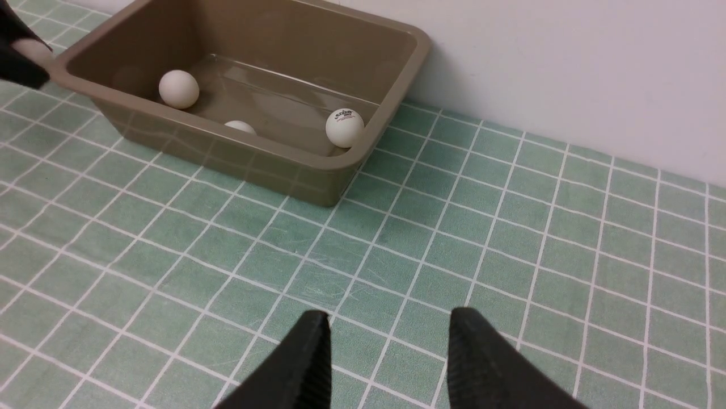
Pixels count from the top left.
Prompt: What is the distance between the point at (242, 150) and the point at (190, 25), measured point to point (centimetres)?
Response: 24.9 cm

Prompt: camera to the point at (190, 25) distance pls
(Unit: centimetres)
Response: 60.7 cm

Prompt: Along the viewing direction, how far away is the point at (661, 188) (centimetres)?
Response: 53.2 cm

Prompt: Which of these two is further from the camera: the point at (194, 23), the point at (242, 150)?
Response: the point at (194, 23)

